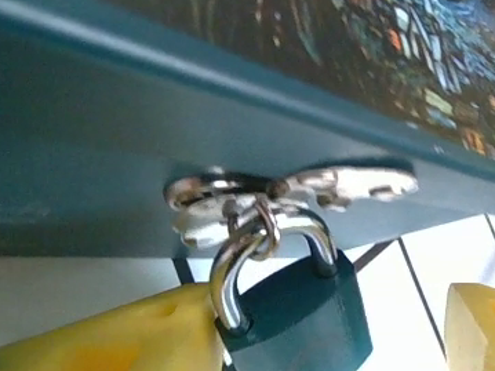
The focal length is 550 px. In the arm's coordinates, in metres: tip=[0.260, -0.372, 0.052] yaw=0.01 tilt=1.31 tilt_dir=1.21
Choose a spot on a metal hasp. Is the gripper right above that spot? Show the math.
Metal hasp: at (291, 186)
Where the gripper would land: (335, 307)
Error right in the image ≈ -0.032 m
Error up in the image ≈ 0.003 m
Image right, in the arm's axes = (cos(yaw), sin(yaw)) = (cos(0.01), sin(0.01)) = (1.000, 0.010)
Image up, in the arm's axes = (-sin(yaw), cos(yaw)) = (-0.010, 1.000)
Move = error right · image right + error up · image up = -0.032 · (1.000, 0.010) + 0.003 · (-0.010, 1.000) = (-0.032, 0.003) m
New position = tip + move = (0.260, -0.372) + (-0.032, 0.003) = (0.228, -0.369) m
Length of the move = √((-0.032)² + 0.003²) = 0.032 m
Lined up (within 0.02 m)? 0.032 ≥ 0.02, so no
